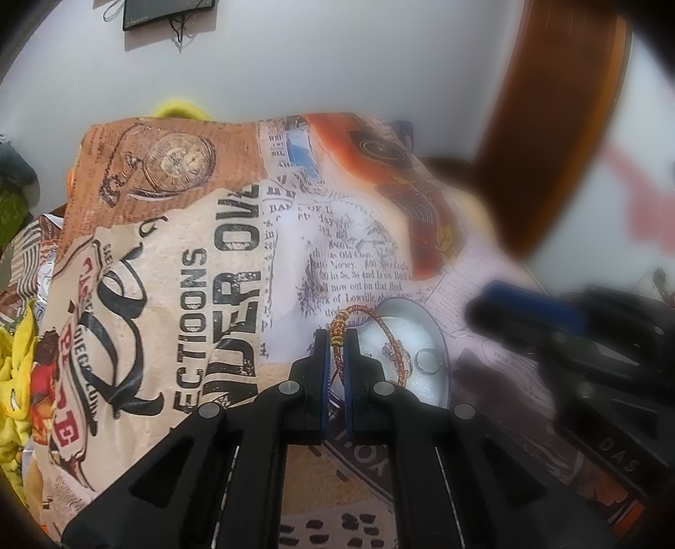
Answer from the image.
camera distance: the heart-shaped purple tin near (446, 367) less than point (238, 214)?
Yes.

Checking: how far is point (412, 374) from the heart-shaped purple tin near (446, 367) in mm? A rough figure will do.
25mm.

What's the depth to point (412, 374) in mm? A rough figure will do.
169mm.

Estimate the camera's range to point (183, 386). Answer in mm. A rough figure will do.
145mm.

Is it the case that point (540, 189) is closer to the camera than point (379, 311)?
No.

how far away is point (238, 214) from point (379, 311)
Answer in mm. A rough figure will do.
154mm.

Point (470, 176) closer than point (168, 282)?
No.

